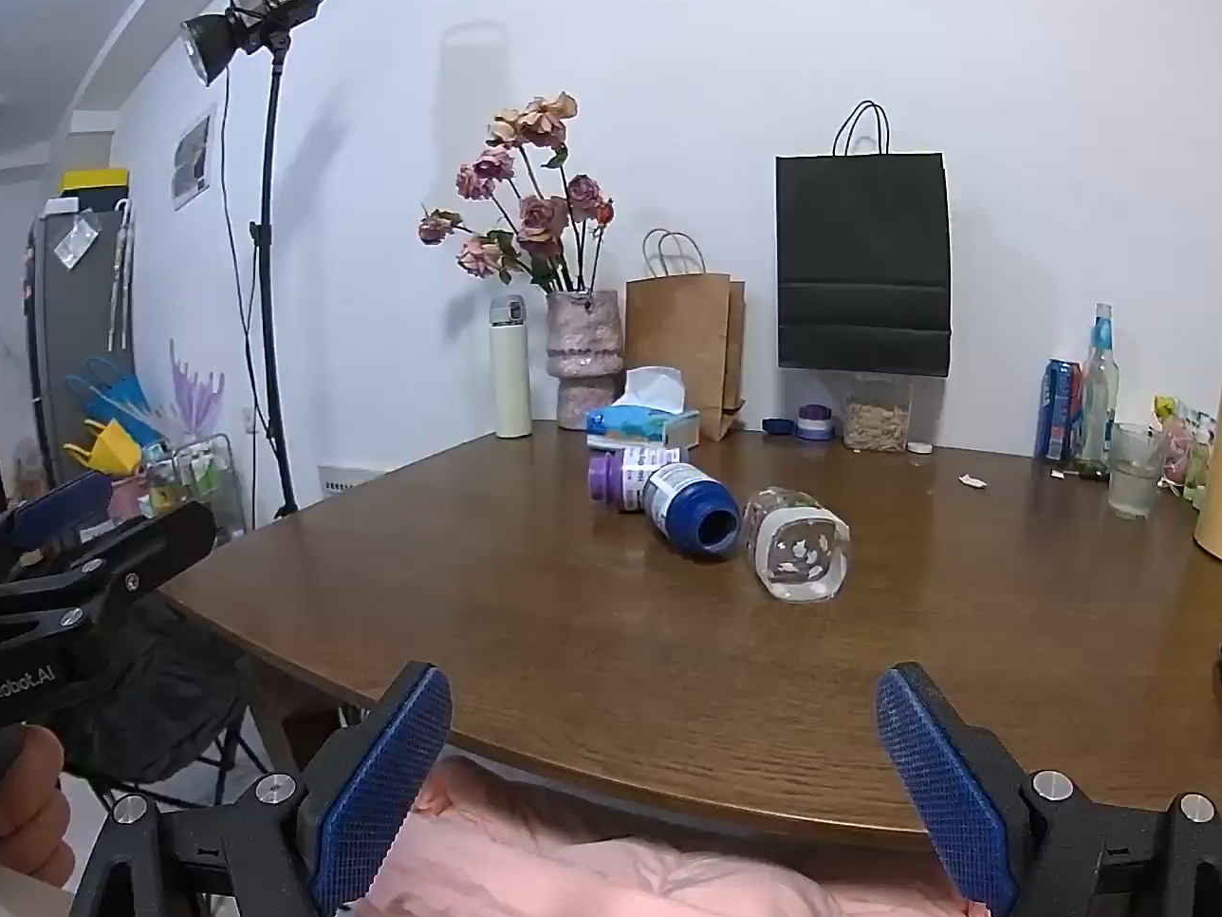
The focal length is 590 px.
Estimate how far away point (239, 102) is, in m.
1.18
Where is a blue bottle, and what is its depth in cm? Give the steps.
Location: (691, 506)
Edges: (664, 534), (722, 484)
Apparent span = sqrt((722 - 664)**2 + (534 - 484)**2) = 77 px
True span ~ 6.3 cm
Distance = focal length * true span / apparent span = 590 * 6.3 / 77 = 48.3 cm
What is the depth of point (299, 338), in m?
1.33
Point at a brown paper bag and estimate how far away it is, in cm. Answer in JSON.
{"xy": [685, 322], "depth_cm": 90.4}
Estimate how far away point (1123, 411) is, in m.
0.74
